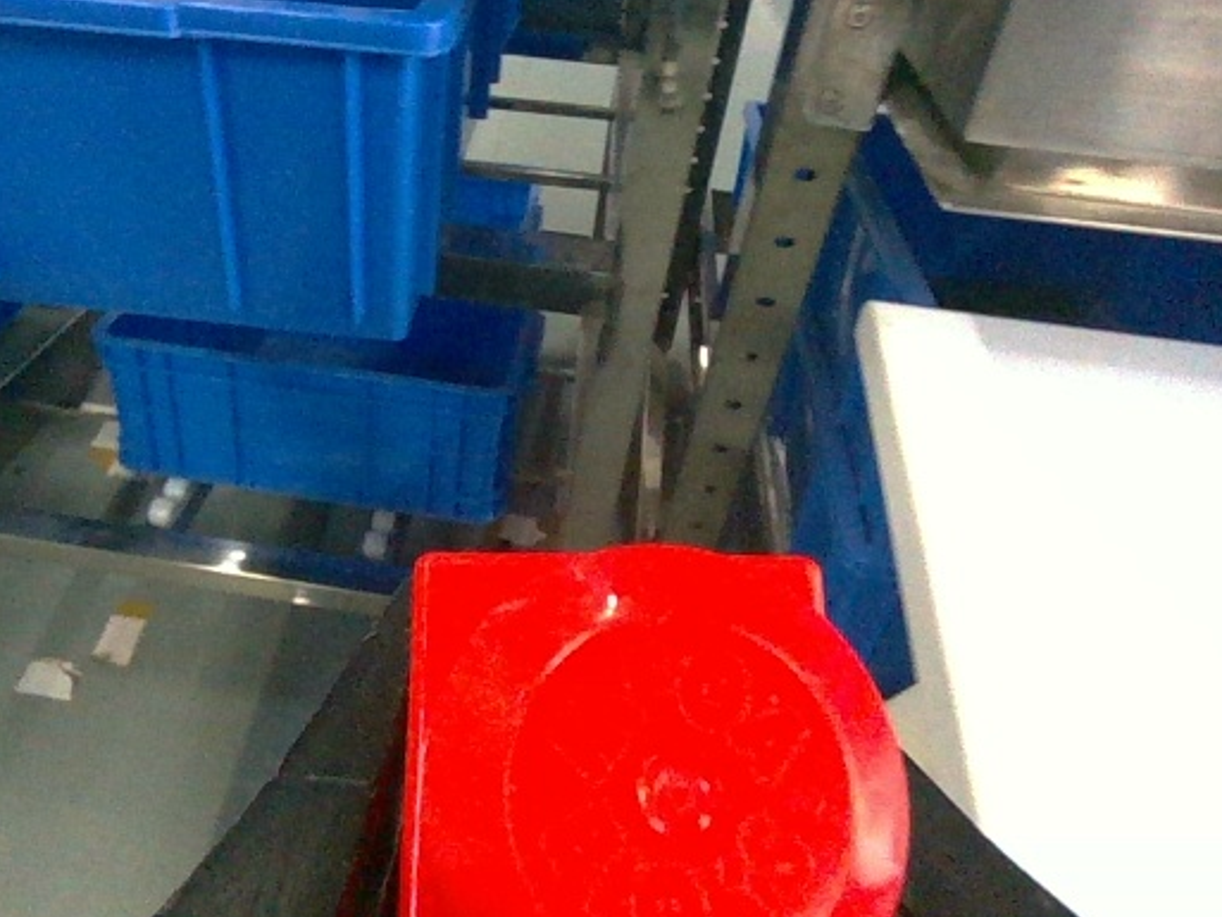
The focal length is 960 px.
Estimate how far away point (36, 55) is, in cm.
43.2
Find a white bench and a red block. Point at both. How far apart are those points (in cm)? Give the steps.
White bench: at (1068, 546), depth ~ 39.3 cm
Red block: at (649, 760), depth ~ 6.4 cm
Offset in the image plane ~ 23.4 cm
Depth offset = 39.3 - 6.4 = 32.9 cm
Total distance = sqrt(offset in the image plane**2 + depth offset**2) = sqrt(23.4**2 + 32.9**2) = 40.4 cm
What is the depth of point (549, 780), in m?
0.064
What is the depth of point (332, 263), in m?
0.486
